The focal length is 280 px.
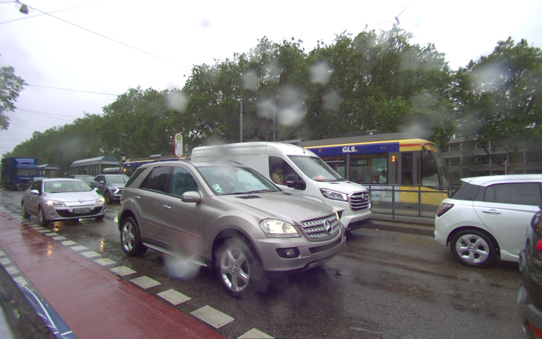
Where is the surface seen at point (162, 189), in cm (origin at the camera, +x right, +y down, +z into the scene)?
(-177, 34, 477)

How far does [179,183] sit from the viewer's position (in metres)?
4.54

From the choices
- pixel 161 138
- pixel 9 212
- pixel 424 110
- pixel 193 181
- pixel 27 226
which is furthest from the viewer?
pixel 161 138

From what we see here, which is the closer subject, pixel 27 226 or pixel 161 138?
pixel 27 226

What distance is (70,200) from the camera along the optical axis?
8.72m

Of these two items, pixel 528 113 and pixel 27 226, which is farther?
pixel 528 113

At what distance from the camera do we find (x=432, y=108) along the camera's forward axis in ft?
110

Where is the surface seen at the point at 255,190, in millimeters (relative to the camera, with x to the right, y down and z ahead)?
(-186, 356, 4784)

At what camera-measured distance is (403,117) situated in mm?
28914

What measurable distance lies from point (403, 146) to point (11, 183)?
42661mm

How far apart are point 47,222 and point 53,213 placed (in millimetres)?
488

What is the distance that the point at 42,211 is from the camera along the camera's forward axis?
28.1 ft

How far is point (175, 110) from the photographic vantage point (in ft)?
143

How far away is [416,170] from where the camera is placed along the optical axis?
1261 centimetres

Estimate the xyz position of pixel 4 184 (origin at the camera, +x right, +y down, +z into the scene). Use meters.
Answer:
(-35.75, 2.08, 38.33)

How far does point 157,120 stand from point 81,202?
2149 inches

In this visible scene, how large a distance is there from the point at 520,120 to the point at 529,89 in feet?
19.3

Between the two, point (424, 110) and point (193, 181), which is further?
point (424, 110)

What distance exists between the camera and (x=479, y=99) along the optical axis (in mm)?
40532

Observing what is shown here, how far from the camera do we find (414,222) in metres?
7.78

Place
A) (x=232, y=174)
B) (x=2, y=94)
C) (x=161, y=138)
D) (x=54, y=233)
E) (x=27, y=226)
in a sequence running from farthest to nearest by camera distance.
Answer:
(x=161, y=138)
(x=2, y=94)
(x=27, y=226)
(x=54, y=233)
(x=232, y=174)

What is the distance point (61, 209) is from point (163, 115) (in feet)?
184

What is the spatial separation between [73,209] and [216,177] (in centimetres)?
602
